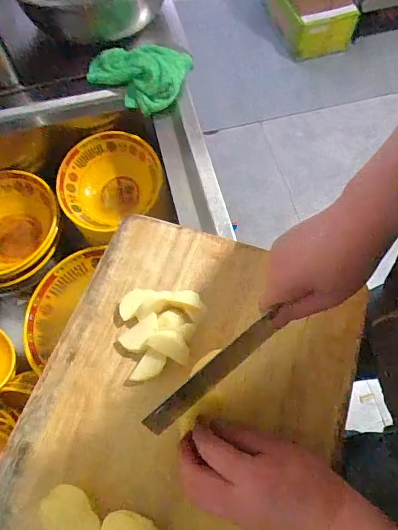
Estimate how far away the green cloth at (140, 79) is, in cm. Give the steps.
Edges: (86, 75), (187, 75)
Actual span ≈ 16.4 cm
Span in the image = 187 - 86 = 101 px
Focal length ≈ 400 px
Distance from the camera = focal length × actual span / span in the image = 400 × 16.4 / 101 = 65.0 cm
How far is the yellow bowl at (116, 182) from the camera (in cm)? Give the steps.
Edges: (56, 181), (164, 181)
Actual span ≈ 18.4 cm
Span in the image = 164 - 56 = 108 px
Distance from the camera = focal length × actual span / span in the image = 400 × 18.4 / 108 = 68.1 cm
